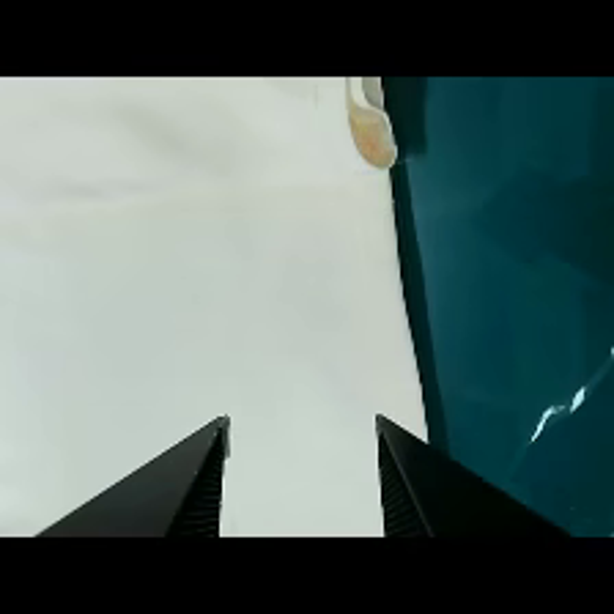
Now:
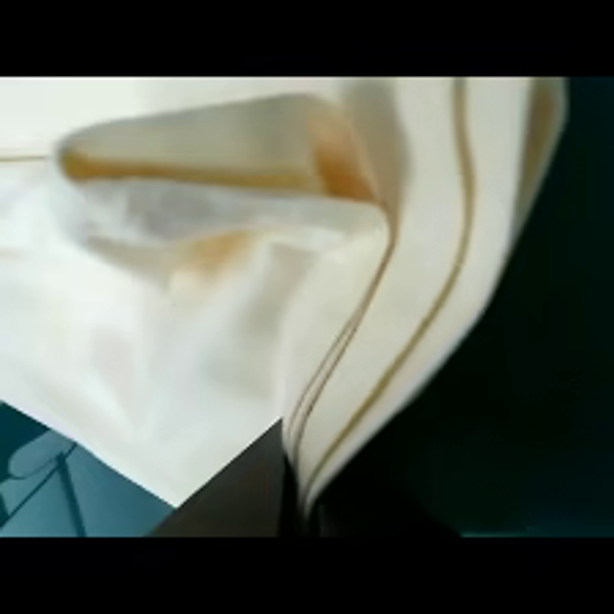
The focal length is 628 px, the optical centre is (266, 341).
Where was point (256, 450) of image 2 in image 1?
on the gripper
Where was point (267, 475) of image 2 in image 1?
on the gripper
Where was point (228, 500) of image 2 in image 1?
on the gripper
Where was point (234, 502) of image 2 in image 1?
on the gripper
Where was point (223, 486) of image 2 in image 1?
on the gripper
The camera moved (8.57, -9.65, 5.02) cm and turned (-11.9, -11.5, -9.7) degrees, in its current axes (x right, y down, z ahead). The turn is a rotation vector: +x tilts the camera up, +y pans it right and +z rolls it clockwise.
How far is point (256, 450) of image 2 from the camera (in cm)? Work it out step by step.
Match in image 1: it moves with the camera, so can't triangulate
Depth by eye ≈ 14.2 cm
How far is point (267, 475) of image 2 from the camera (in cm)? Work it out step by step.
Match in image 1: it moves with the camera, so can't triangulate
Depth by eye ≈ 12.9 cm
